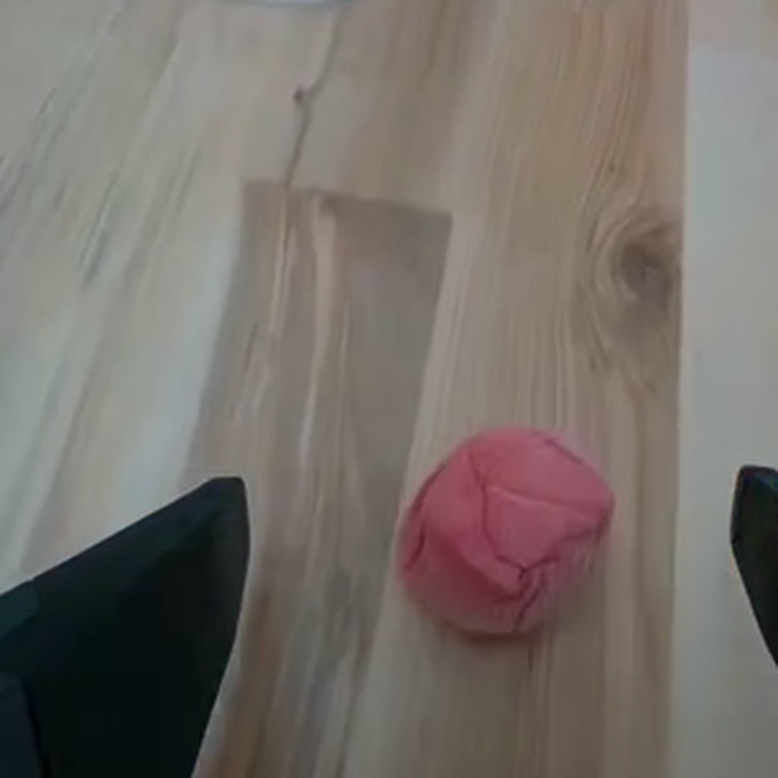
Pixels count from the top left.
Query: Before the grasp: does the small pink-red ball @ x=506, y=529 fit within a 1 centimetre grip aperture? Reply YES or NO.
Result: NO
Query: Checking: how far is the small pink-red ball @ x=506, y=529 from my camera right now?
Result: 0.106 metres
